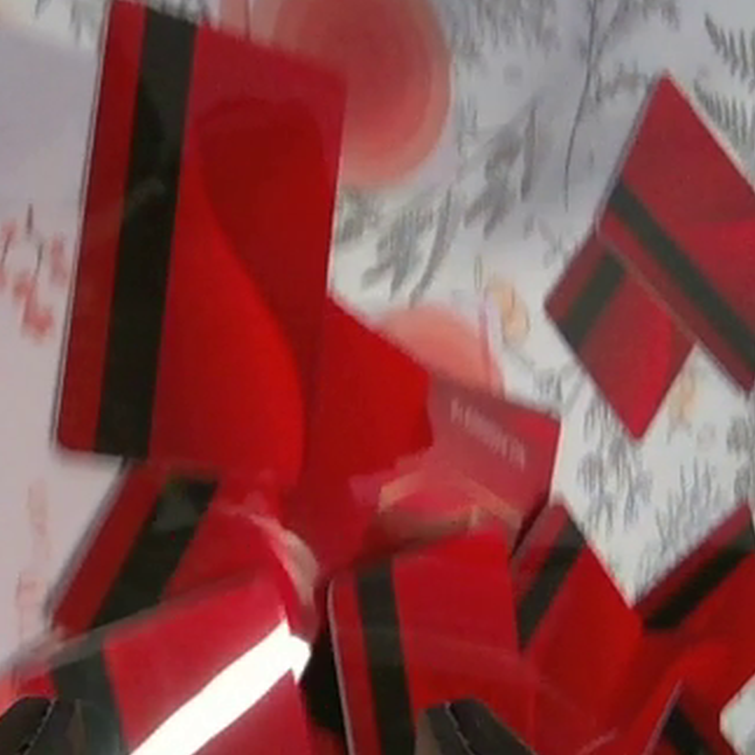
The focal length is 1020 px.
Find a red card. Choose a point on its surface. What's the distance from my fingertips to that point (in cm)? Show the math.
Where the fingertips would meet: pixel (255, 753), depth ~ 9.5 cm
Red card: pixel (206, 227), depth ~ 19.4 cm
Forward = object depth - fingertip depth = 19.4 - 9.5 = 9.9 cm
Right of the fingertips ~ -0.7 cm
Down from the fingertips ~ -6.5 cm
Distance = sqrt(forward**2 + right**2 + down**2) = sqrt(9.9**2 + (-0.7)**2 + (-6.5)**2) = 11.9 cm
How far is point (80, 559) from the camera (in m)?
0.18
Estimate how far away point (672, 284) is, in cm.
27.9
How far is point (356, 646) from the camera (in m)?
0.21
